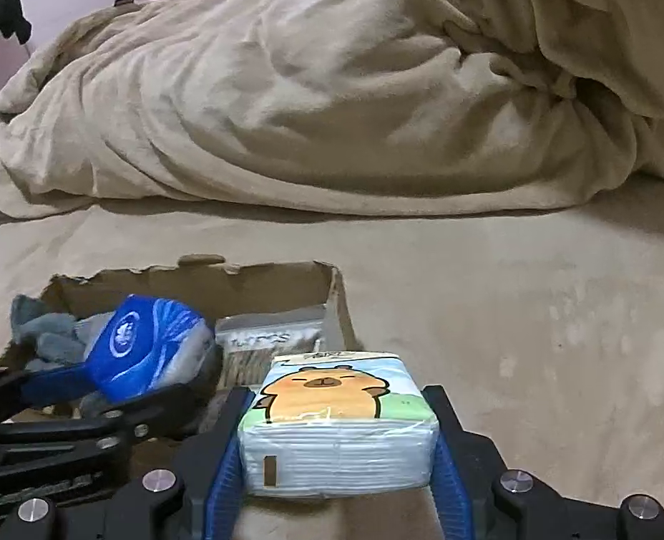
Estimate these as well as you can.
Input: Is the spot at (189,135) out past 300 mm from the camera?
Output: Yes.
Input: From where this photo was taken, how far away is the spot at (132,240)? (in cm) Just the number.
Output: 45.7
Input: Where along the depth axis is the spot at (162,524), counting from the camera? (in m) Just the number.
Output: 0.064
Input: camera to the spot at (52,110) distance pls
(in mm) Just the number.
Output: 494
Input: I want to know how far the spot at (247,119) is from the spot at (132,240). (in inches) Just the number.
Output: 7.7
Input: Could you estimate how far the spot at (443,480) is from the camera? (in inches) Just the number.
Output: 3.2
